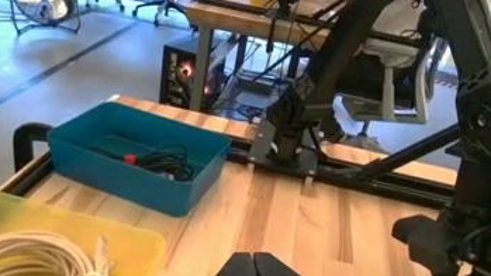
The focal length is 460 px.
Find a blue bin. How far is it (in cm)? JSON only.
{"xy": [120, 130], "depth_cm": 86.2}
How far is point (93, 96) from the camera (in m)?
3.04
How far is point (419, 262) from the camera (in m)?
0.52
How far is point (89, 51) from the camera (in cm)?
377.1
